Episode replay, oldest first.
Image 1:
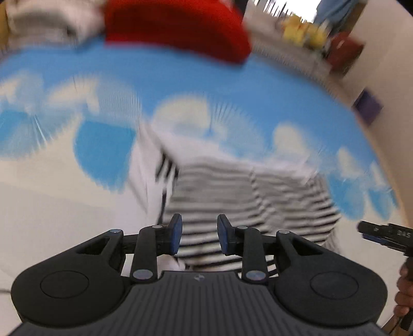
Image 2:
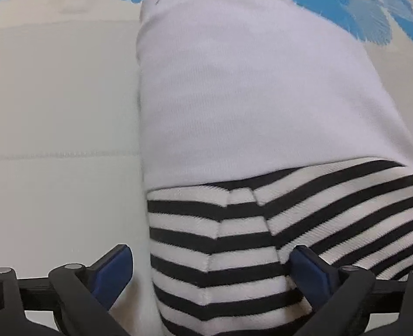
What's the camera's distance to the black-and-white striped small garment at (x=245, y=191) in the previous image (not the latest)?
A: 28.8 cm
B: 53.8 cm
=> A
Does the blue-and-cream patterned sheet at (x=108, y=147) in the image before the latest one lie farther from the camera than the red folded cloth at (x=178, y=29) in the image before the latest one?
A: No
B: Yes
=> A
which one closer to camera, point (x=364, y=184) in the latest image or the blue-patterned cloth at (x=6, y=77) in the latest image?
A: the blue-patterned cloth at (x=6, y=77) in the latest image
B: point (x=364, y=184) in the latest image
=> B
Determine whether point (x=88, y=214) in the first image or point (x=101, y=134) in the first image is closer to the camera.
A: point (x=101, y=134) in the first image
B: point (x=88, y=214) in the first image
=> B
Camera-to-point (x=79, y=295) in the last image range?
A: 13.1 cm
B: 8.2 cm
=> B
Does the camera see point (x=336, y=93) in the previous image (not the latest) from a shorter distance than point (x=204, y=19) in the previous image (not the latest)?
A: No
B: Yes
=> A
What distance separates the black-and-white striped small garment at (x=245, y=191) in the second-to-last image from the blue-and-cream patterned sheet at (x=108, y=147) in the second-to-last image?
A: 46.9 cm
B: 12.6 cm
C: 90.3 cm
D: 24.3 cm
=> D
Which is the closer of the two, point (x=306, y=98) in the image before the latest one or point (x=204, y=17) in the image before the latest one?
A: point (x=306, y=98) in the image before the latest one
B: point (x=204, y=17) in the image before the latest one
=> B
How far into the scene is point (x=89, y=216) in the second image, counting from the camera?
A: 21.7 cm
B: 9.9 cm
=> A
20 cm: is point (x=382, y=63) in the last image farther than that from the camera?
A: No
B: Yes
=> B
